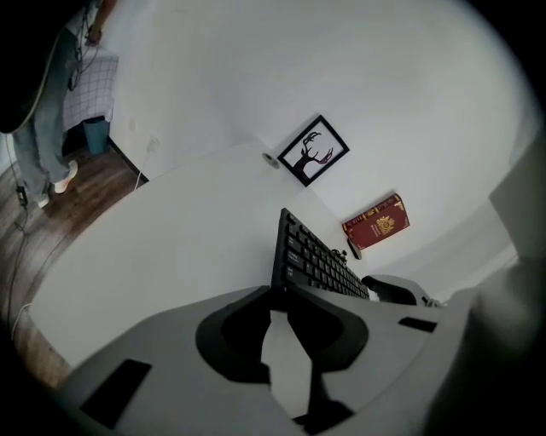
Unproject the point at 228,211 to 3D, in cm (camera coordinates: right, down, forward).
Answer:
(-6.6, -1.2, 17.7)

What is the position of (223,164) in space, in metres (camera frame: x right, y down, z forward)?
(-0.097, -0.106, 0.226)

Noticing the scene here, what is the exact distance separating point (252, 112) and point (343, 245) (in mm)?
573

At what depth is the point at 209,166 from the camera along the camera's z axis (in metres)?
0.198

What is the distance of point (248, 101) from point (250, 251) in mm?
485

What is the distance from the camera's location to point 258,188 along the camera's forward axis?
0.845ft

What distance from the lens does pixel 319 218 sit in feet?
1.302

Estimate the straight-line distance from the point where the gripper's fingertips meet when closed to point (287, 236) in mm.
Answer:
46

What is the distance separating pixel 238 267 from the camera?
0.473 ft

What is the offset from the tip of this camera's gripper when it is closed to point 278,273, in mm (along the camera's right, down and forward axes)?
(-4, -3, 5)

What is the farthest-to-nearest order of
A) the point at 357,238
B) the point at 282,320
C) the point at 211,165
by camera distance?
the point at 357,238, the point at 211,165, the point at 282,320

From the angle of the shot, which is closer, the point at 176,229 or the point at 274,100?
the point at 176,229

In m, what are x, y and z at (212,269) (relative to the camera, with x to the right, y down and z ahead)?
(-0.065, 0.052, 0.123)

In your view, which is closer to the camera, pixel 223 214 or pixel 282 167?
pixel 223 214

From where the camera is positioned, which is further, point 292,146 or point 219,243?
point 292,146

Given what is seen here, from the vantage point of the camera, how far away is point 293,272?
12.1 cm

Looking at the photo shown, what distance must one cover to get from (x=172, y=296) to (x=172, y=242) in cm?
5.2

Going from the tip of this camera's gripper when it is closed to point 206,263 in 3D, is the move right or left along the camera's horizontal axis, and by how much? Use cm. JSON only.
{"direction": "left", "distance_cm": 7.9}

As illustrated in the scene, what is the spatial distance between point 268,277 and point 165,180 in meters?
0.185

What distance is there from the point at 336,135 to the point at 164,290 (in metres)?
0.524

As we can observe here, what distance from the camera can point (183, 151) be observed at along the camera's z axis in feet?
1.636

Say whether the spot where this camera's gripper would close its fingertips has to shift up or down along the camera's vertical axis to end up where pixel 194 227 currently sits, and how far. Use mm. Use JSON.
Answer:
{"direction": "up", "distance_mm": 45}

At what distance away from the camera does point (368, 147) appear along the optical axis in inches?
13.81

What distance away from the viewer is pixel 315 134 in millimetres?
364

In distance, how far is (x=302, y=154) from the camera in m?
0.409

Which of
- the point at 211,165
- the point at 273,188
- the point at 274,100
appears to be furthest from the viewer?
the point at 274,100

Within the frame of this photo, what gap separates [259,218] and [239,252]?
75 millimetres
